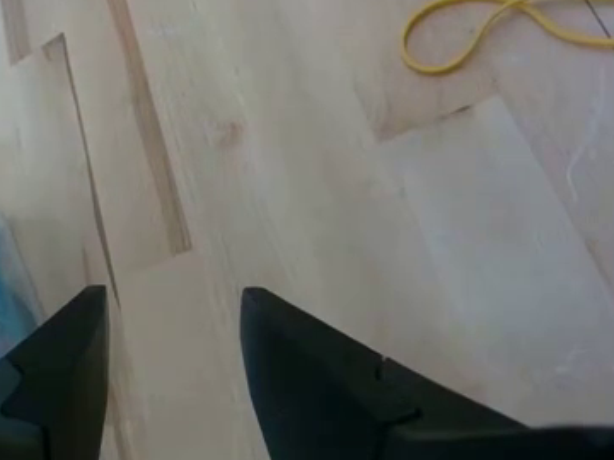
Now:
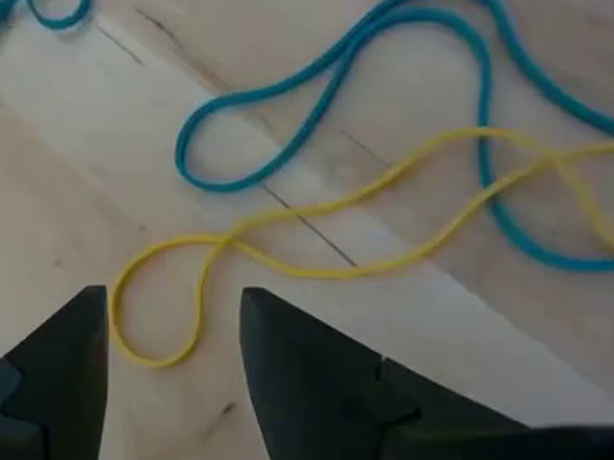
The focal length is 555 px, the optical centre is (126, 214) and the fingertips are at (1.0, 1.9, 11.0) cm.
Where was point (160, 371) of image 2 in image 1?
[424, 77]
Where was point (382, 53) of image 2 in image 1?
out of view
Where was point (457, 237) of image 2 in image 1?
out of view
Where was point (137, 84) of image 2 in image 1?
out of view
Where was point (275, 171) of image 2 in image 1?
out of view
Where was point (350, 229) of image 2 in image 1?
out of view
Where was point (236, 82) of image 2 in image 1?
out of view
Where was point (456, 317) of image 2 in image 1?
out of view
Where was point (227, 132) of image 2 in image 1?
out of view
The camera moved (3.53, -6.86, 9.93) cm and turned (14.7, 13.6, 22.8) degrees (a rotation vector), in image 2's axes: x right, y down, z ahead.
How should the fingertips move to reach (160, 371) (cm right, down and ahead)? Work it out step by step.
Same point in image 1: (424, 77)
Lens distortion: small
Without the rotation = (424, 77) rotated by (-14.7, -13.6, -22.8) degrees = (225, 157)
Parallax in y = 157 - 371 = -214 px
Pixels from centre = 157 - 214 = -57 px
Depth = (focal length * move down - pixels from centre * move ahead) / parallax = (555 * (-6.86) - (-57) * 9.93) / (-214) = (-3807.3 - (-566.01)) / (-214) = -3241.29 / (-214) = 15.1 cm
Right of the camera = (x - centre x) * depth / focal length = (160 - 126) * 15.1 / 555 = 0.9 cm
Down from the camera = (y - centre y) * depth / focal length = (371 - 214) * 15.1 / 555 = 4.3 cm
Offset = (right, down, depth) - fingertips = (0.9, 4.3, 15.1) - (1.0, 1.9, 11.0) = (-0.1, 2.4, 4.1) cm
Between the fingers? no
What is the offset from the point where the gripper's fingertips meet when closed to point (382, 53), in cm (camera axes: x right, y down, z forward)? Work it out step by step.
Same point in image 1: out of view, so can't triangulate
Depth by eye: about 14.1 cm
Right of the camera = (x - centre x) * depth / focal length = (382 - 126) * 14.1 / 555 = 6.5 cm
Down from the camera = (y - centre y) * depth / focal length = (53 - 214) * 14.1 / 555 = -4.1 cm
Offset = (right, down, depth) - fingertips = (6.5, -4.1, 14.1) - (1.0, 1.9, 11.0) = (5.5, -6.0, 3.1) cm
Between the fingers? no
